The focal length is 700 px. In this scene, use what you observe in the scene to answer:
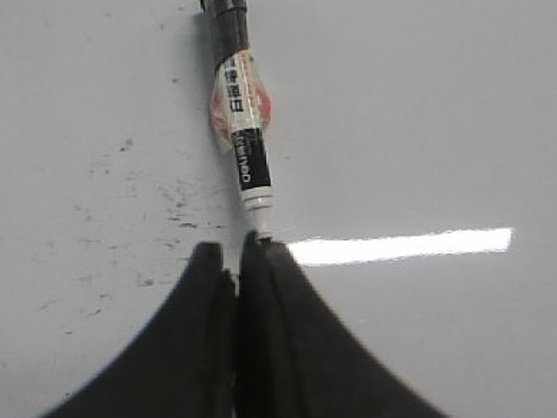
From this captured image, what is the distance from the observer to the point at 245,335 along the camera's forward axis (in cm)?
11.2

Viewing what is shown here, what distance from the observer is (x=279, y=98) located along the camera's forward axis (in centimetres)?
35.1

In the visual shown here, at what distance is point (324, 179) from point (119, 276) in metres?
0.109

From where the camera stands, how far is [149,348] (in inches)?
3.40

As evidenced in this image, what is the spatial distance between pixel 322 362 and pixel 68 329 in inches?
10.65

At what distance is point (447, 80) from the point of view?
0.357m

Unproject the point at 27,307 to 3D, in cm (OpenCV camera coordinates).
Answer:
(-11.7, 4.6, 33.1)

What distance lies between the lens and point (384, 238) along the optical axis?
34.6cm

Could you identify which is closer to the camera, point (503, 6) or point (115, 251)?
point (115, 251)

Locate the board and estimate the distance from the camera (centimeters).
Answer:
[503,79], 35.9 centimeters

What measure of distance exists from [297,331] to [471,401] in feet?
0.892

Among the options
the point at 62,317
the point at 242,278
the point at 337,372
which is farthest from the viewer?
the point at 62,317

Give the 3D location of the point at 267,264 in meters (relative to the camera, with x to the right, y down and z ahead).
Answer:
(-0.002, 0.009, 0.112)

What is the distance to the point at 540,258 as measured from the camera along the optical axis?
1.147 ft

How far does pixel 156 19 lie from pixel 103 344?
0.162 m

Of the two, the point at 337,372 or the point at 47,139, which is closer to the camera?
the point at 337,372

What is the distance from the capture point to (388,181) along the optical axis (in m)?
0.350

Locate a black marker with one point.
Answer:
[239, 93]

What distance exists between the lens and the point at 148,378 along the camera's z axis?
0.257 ft
